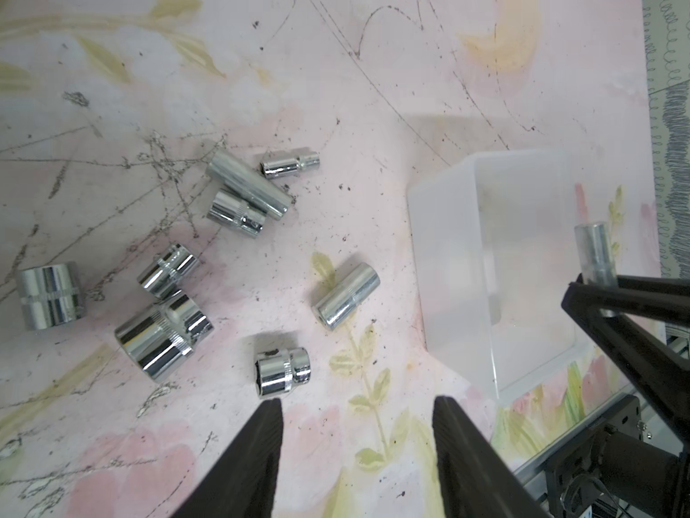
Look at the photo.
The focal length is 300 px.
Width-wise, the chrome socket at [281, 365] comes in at 3.1 cm.
